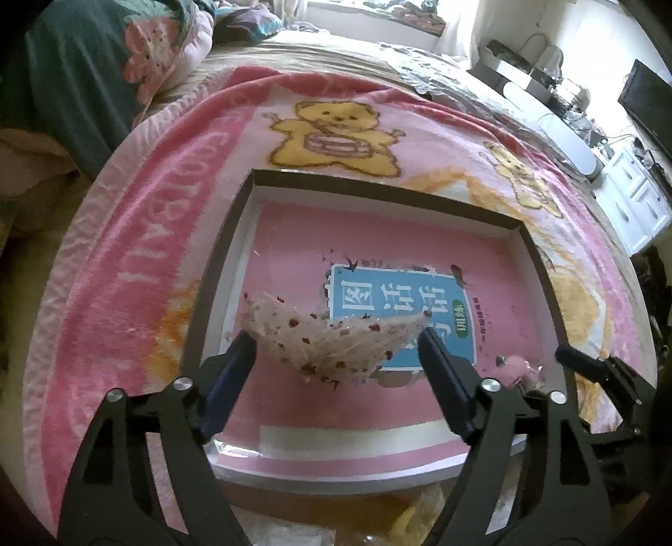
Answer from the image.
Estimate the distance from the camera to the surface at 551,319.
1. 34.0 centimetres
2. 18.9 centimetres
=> 2
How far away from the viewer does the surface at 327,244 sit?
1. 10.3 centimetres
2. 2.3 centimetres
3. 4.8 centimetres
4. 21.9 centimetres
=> 4
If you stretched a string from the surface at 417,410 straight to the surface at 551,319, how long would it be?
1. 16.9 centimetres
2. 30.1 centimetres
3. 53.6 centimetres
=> 1
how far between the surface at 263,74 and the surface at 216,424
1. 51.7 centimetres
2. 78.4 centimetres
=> 1
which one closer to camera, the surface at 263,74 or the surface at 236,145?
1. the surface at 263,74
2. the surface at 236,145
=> 2
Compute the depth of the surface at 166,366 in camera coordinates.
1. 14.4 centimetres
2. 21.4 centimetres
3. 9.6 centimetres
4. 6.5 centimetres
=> 1
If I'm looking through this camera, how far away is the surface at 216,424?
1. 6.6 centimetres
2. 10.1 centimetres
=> 1
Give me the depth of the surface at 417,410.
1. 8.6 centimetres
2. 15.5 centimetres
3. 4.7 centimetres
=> 2
